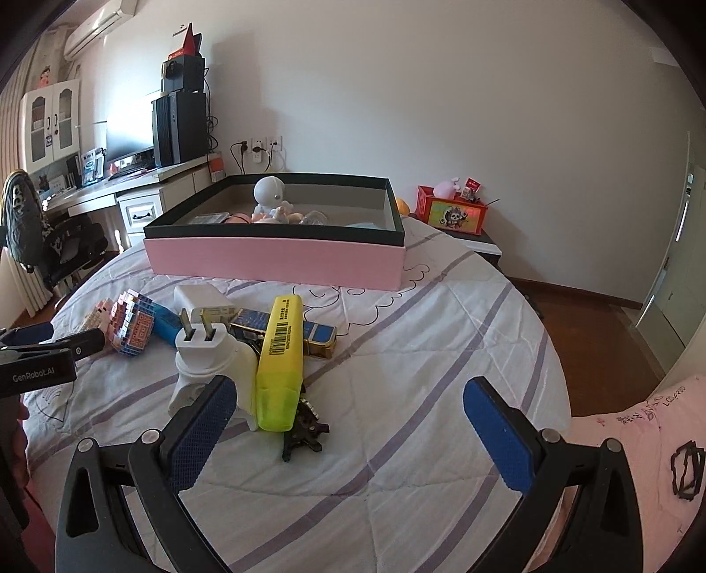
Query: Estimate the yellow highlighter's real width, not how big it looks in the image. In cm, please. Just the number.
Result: 2.6
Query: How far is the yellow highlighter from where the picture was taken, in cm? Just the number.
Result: 14.9
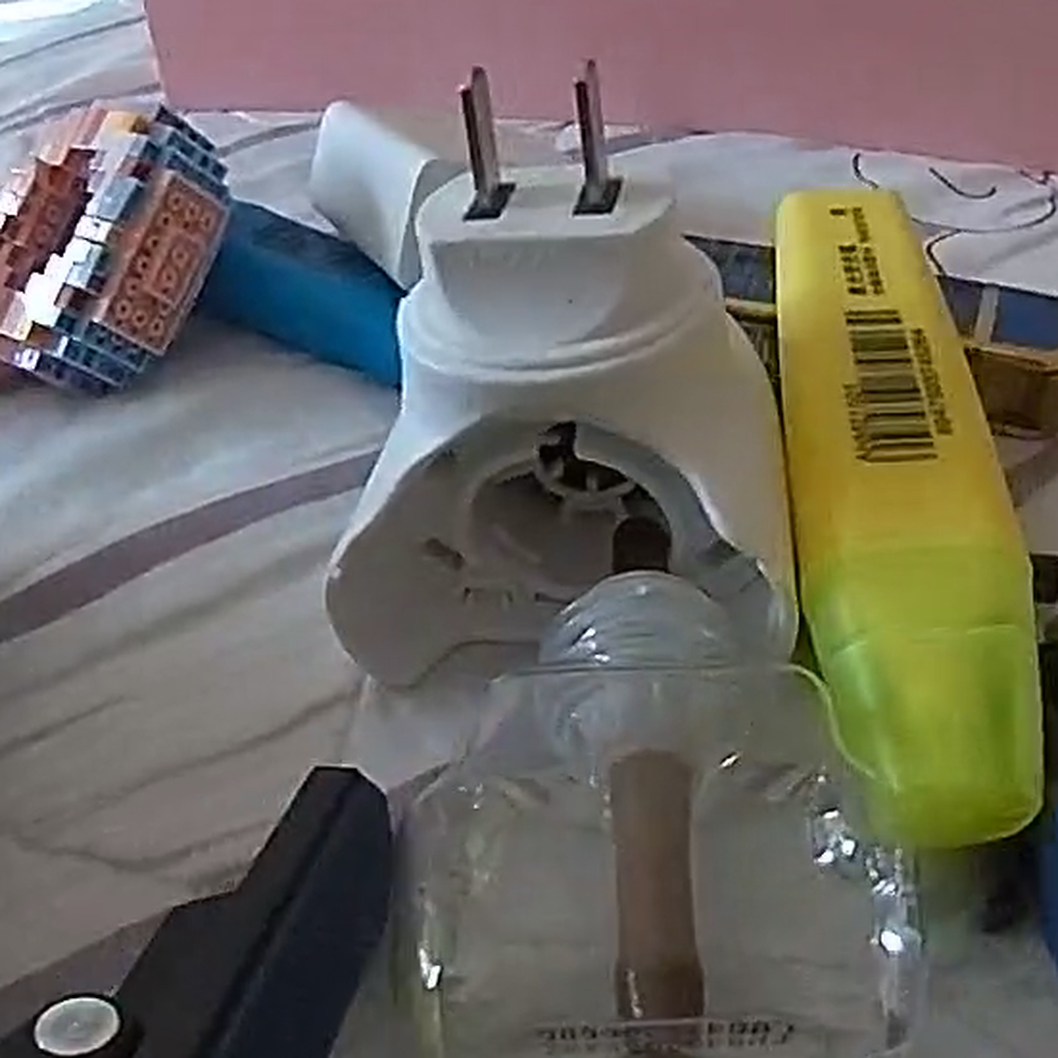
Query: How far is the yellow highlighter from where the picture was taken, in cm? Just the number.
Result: 13.4
